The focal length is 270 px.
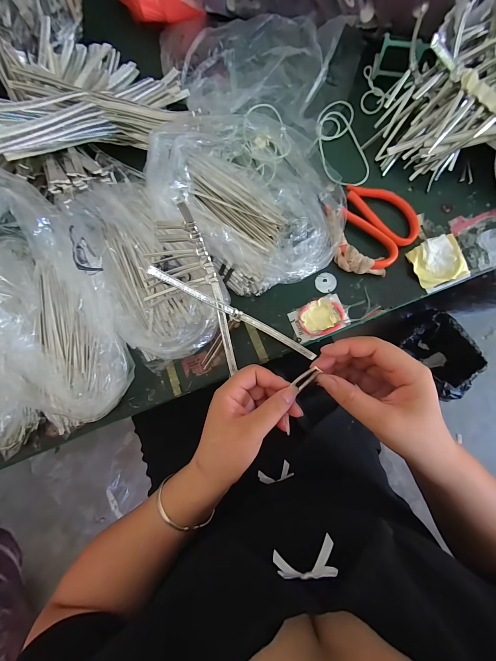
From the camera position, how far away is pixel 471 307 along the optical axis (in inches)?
30.86

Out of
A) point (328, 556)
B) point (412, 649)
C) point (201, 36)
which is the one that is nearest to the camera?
point (412, 649)

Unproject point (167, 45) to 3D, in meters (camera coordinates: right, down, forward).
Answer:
(-0.107, -0.380, 0.355)

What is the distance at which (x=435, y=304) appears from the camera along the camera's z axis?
845 mm

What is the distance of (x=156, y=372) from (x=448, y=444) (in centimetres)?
29.6

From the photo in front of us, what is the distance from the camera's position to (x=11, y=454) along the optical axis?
0.321 meters

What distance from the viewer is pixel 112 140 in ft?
1.131

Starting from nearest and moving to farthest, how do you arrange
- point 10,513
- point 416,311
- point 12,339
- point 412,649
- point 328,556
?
1. point 412,649
2. point 328,556
3. point 12,339
4. point 416,311
5. point 10,513

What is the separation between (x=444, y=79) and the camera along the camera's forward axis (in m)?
0.275

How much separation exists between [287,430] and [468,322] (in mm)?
1007

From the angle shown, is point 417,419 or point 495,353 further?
point 495,353

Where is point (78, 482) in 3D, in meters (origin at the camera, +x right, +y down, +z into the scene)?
(-0.583, 0.525, 0.917)

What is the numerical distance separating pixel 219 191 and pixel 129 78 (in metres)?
0.220

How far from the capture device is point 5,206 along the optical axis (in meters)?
0.260

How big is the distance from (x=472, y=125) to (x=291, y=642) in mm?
478

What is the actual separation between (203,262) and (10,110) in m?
0.252

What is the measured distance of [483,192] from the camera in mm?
309

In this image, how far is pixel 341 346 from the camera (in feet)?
0.764

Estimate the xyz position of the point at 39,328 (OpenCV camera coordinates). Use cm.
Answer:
(-23.1, -0.2, 29.5)

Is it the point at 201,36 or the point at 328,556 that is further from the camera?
the point at 201,36

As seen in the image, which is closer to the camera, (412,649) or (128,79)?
(412,649)

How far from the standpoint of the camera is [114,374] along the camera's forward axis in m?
0.274

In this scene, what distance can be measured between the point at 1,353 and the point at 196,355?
0.646 ft
